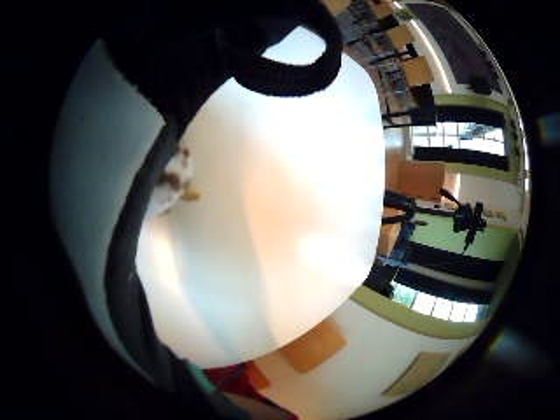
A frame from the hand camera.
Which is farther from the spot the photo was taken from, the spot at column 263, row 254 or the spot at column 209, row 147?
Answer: The more distant is the spot at column 263, row 254.
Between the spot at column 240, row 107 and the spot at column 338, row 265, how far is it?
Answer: It comes to 0.311 m.
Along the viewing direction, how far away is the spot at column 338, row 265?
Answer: 0.251 m or so.
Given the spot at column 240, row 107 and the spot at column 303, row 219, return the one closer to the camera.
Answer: The nearer one is the spot at column 240, row 107.
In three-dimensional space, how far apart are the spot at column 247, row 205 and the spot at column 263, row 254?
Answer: They're about 0.062 m apart.
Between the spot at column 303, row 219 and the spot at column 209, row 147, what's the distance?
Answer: I get 0.133 m.
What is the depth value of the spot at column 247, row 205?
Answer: It's 0.127 m away.
